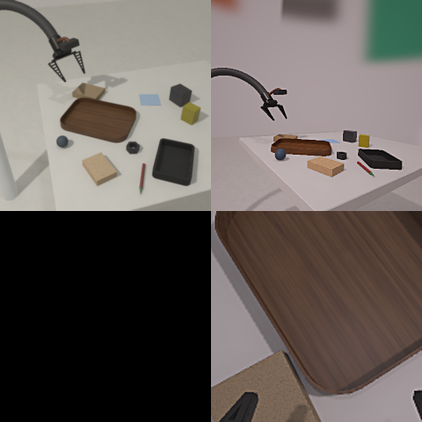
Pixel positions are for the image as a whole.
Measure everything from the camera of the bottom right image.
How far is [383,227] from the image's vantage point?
0.926 feet

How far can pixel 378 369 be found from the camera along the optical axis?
9.03 inches

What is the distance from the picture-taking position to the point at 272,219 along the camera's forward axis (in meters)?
0.309

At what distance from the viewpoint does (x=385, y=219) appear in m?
0.285

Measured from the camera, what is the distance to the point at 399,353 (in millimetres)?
232

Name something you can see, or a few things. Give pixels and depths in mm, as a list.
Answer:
- tray (347,259): 276 mm

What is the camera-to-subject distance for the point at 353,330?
24.8cm

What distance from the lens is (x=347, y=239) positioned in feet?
0.934

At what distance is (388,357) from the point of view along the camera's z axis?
0.232m
